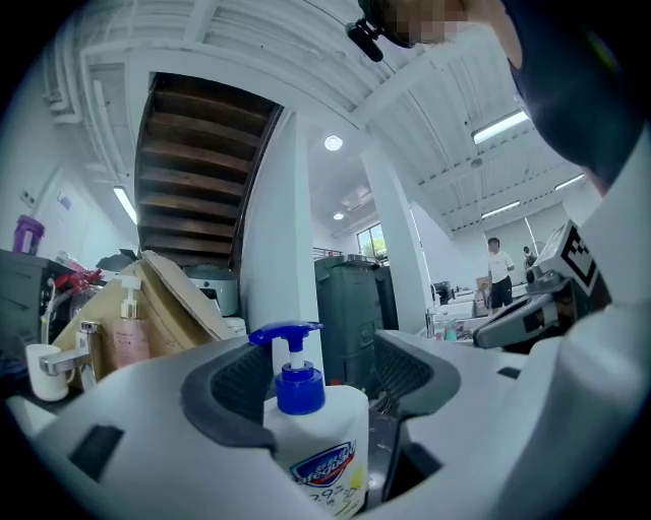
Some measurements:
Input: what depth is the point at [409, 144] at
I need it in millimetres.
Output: Roughly 1659 mm.
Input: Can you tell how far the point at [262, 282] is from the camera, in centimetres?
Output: Roughly 111.4 cm.
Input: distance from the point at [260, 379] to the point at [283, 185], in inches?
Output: Roughly 42.8 in.
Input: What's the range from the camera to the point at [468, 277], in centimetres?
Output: Roughly 377.4 cm.
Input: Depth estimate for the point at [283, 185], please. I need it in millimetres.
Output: Roughly 960 mm.
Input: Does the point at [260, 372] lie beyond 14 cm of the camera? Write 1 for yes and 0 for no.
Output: 0
